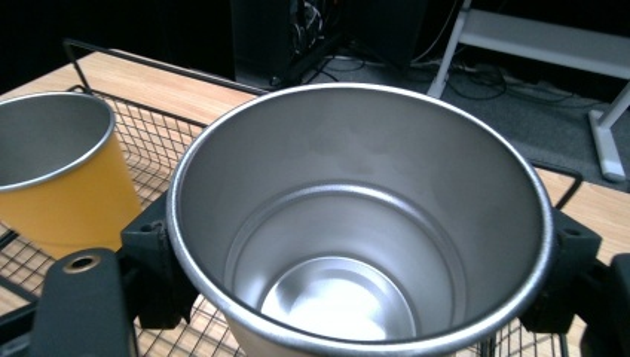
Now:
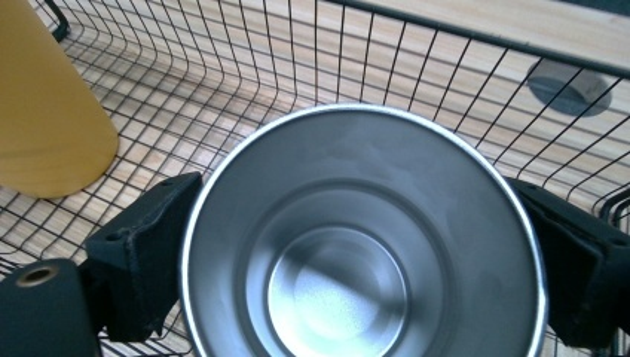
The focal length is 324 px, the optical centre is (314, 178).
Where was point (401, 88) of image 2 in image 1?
hidden
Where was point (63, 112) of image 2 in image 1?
[126, 218]
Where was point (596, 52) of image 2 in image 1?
hidden
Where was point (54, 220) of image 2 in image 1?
hidden
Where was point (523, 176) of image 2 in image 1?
hidden
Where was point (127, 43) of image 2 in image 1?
[160, 166]
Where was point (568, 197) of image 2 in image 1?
hidden
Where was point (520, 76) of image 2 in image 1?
hidden
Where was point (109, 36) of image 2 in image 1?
[148, 160]
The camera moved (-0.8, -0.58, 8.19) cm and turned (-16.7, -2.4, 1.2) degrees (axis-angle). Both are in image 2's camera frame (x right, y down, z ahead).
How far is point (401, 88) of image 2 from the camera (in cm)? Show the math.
Match in image 1: hidden, so can't triangulate
Depth: about 20.5 cm
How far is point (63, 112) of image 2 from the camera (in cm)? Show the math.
Match in image 1: (126, 218)
Lens distortion: small
Without the rotation = (126, 218) rotated by (16.7, 2.4, -1.2) degrees = (143, 127)
Parallax in x = 143 - 63 = 80 px
Pixels from centre = 143 - 314 = -171 px
Depth = (focal length * move right - pixels from centre * move ahead) / parallax = (324 * (-0.8) - (-171) * 8.19) / 80 = (-259.2 - (-1400.49)) / 80 = 1141.29 / 80 = 14.3 cm
